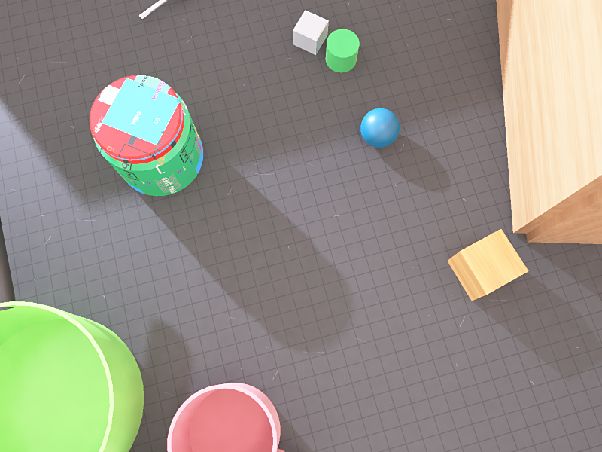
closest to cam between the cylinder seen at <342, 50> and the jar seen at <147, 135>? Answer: the jar
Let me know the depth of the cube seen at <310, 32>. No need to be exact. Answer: ~59 cm
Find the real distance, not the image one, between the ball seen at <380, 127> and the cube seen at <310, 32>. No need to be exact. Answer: ~13 cm
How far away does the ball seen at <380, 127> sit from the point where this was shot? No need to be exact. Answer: ~55 cm
